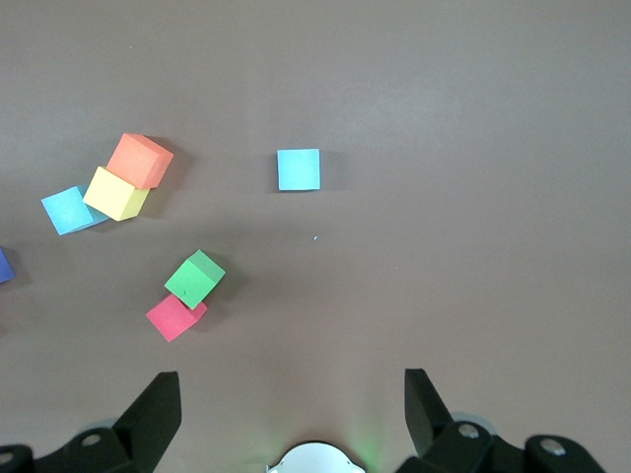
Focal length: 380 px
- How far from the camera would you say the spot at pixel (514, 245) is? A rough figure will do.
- Roughly 63 cm.
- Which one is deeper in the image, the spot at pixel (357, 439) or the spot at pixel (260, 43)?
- The more distant is the spot at pixel (357, 439).
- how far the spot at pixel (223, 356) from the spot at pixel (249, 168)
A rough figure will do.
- It's about 34 cm.
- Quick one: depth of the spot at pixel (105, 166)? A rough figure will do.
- Maybe 62 cm.
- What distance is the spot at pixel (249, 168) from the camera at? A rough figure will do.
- That's 62 cm.
